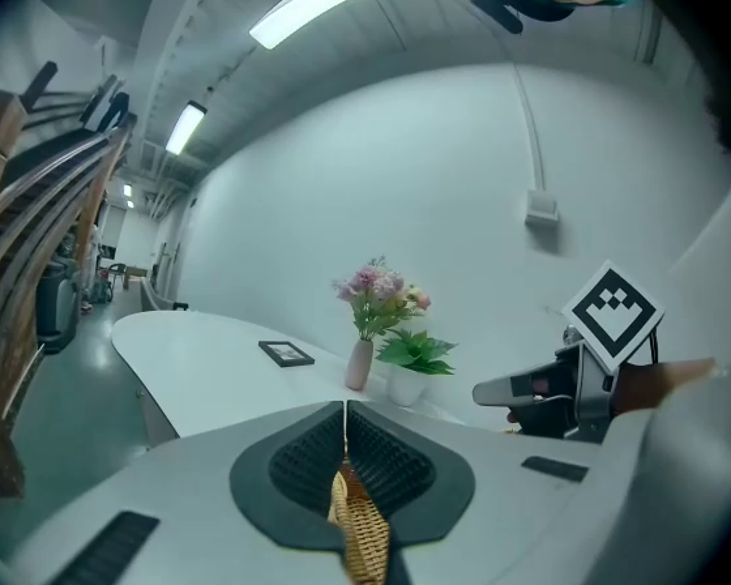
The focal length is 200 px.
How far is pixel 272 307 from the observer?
0.918m

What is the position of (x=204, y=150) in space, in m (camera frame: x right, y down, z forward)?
(-2.459, -2.319, 2.176)

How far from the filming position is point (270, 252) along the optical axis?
3.309 feet

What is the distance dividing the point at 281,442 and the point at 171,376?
15.34 inches

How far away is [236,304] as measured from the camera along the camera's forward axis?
3.599 ft

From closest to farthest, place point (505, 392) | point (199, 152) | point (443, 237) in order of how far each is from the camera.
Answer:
point (505, 392), point (443, 237), point (199, 152)

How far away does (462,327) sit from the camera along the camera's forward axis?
1.741 ft

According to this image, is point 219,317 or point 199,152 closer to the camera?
point 219,317

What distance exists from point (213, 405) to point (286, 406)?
0.129 meters

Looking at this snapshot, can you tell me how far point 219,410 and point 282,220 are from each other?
3.319ft

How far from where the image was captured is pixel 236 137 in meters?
1.940

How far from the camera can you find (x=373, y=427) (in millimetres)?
78

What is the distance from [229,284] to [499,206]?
5.020 feet

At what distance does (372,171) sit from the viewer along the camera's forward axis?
0.782 meters

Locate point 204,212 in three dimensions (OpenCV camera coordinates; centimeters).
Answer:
(-192.3, -102.2, 187.8)

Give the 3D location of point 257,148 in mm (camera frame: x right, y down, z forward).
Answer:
(-963, -1374, 1472)

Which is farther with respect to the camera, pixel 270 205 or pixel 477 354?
pixel 270 205

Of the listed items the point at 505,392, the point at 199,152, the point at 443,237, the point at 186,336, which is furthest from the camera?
the point at 199,152

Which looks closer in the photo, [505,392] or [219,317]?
[505,392]

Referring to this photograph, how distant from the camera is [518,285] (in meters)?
0.481

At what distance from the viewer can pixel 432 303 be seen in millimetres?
581

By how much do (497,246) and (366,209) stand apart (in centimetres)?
48.6

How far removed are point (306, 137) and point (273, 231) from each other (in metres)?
0.701
